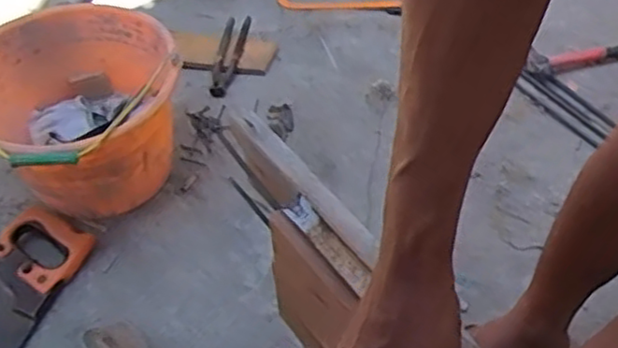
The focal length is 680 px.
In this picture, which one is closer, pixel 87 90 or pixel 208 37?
pixel 87 90

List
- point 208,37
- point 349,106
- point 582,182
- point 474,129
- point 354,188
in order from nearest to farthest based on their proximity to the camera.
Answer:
1. point 474,129
2. point 582,182
3. point 354,188
4. point 349,106
5. point 208,37

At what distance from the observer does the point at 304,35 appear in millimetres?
1321

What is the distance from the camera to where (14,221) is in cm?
102.8

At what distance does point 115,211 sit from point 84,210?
4.2 centimetres

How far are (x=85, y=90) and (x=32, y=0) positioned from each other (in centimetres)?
45.4

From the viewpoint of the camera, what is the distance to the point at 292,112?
118.3 centimetres

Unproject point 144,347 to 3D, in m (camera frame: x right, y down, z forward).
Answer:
(-0.201, 0.215, 0.889)

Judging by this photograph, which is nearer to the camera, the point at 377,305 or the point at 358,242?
the point at 377,305

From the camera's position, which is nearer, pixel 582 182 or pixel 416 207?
pixel 416 207

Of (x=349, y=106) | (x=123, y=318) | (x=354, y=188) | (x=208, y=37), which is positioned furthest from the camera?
(x=208, y=37)

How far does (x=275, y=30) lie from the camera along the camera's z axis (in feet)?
4.351

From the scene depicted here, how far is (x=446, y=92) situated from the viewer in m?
0.352

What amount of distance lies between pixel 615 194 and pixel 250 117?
36.0cm

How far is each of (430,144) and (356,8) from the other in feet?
3.428

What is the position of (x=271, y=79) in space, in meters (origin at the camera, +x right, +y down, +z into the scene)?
(-0.064, -0.170, 1.241)

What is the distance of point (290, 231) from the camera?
588 mm

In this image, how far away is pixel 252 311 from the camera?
943mm

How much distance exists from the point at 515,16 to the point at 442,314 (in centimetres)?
17.0

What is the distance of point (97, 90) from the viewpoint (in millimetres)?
1107

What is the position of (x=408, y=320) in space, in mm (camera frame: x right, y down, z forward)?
(57, 83, 384)

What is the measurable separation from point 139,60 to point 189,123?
12.7 centimetres

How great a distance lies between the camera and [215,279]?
97.9cm
